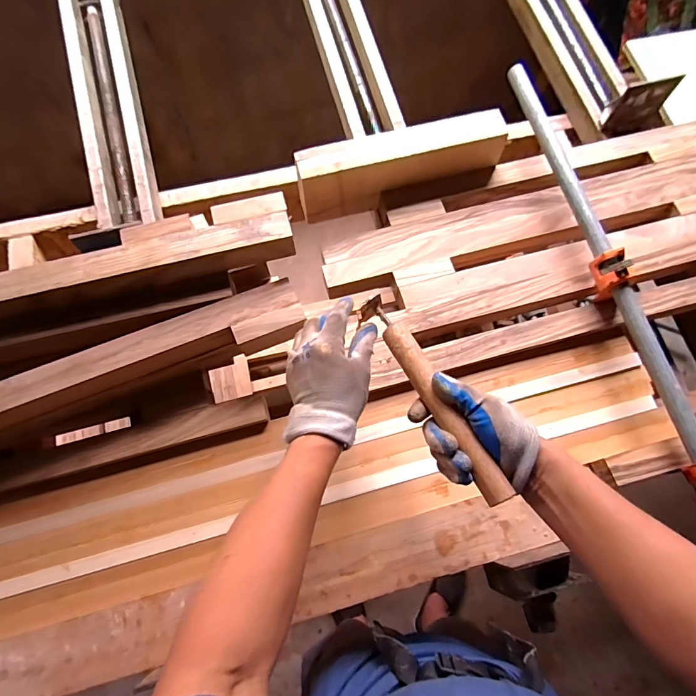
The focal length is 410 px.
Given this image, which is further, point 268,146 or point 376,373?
point 268,146

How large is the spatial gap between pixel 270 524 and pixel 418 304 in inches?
17.67

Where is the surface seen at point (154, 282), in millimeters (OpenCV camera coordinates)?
(-272, -86, 593)

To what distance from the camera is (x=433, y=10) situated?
1.827 meters

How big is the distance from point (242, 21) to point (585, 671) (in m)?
2.518

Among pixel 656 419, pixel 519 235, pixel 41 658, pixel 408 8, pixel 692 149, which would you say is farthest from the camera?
pixel 408 8

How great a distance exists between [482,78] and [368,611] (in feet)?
7.370

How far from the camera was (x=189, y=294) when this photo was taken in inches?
23.78

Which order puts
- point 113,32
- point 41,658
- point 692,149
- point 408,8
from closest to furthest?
point 41,658, point 692,149, point 113,32, point 408,8

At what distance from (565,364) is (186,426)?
610mm

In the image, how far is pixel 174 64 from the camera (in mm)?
1555

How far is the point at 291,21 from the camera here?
1.581 metres

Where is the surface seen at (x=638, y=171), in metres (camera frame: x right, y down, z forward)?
(0.544, -0.322, 0.808)

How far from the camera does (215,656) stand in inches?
10.47

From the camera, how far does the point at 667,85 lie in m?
0.885

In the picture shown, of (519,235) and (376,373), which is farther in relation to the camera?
(519,235)

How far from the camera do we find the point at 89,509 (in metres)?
0.594

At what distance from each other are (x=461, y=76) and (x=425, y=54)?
189 millimetres

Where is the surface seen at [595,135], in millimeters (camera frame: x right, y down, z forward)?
(525, -439, 929)

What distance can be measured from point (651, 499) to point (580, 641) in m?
0.553

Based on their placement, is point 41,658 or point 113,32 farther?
point 113,32

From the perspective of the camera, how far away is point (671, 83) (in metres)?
0.882

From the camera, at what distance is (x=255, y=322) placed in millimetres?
575
